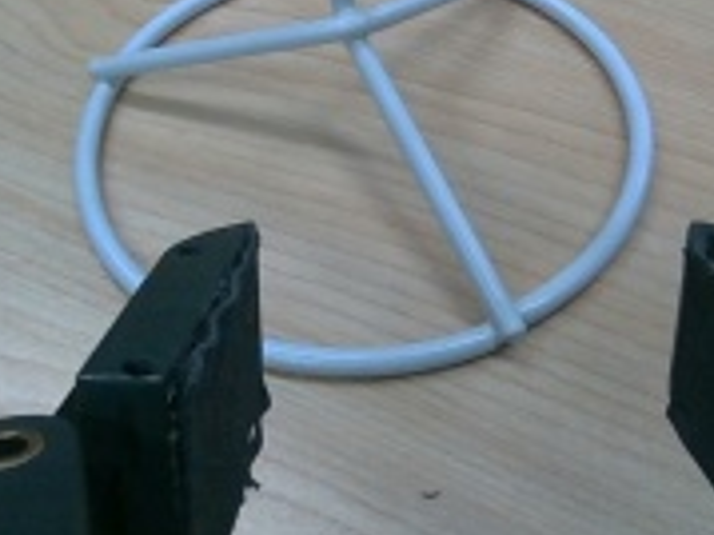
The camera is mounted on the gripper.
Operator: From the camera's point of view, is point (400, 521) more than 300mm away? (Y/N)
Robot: N
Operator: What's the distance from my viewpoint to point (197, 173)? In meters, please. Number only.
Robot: 0.204
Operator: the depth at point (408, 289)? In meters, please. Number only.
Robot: 0.183
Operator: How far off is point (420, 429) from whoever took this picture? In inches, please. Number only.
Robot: 6.5
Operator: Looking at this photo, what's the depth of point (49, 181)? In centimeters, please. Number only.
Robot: 20.6
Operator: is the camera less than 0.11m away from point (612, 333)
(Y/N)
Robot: N
